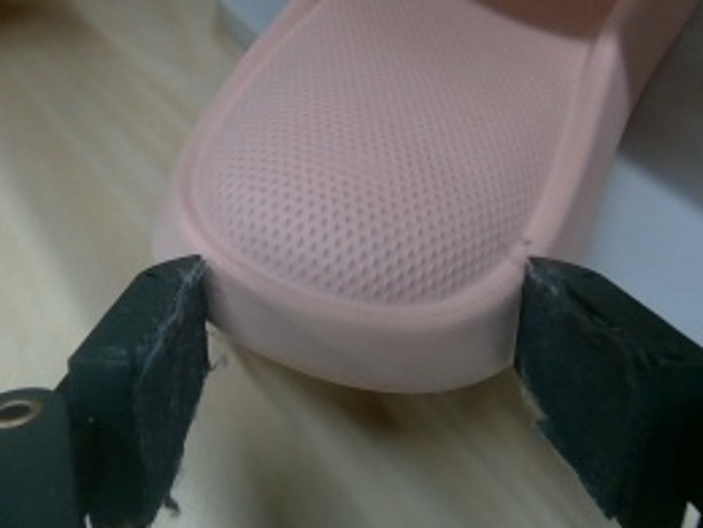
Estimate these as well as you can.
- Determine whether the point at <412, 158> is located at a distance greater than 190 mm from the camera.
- nope
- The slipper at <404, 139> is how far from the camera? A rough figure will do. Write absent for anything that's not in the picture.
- 121 mm
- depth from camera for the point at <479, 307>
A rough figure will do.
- 95 mm
